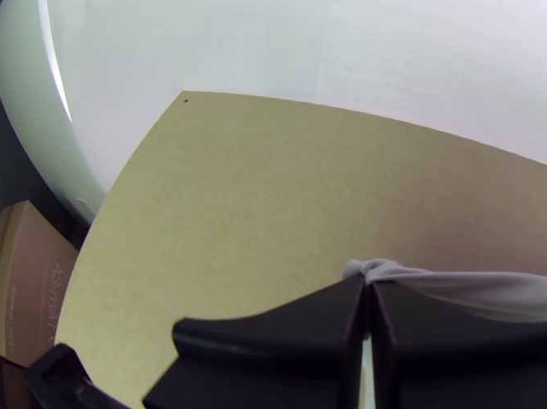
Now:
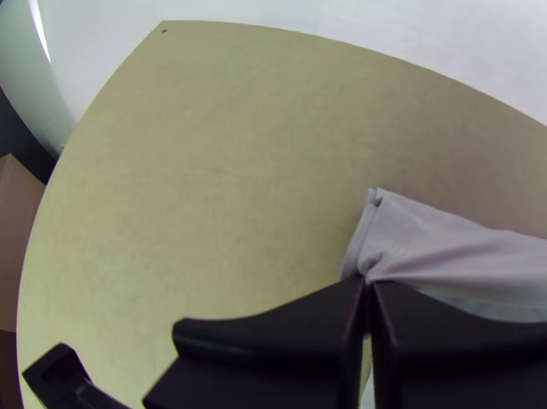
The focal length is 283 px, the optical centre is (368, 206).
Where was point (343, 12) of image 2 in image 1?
[337, 82]
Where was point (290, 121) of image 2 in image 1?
[304, 177]
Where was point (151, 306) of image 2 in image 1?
hidden
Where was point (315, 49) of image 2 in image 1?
[318, 116]
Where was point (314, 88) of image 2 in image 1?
[320, 149]
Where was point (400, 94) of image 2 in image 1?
[390, 148]
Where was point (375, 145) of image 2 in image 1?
[373, 192]
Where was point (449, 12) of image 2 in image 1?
[424, 72]
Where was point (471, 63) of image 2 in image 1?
[449, 113]
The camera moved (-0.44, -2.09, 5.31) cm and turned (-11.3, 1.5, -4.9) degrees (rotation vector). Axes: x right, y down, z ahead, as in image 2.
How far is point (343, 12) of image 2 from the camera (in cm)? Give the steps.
In image 1: (337, 82)
Lens distortion: too large to triangulate
Depth ≈ 25.1 cm
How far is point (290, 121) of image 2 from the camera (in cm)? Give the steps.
In image 1: (304, 177)
Lens distortion: too large to triangulate
Depth ≈ 21.6 cm
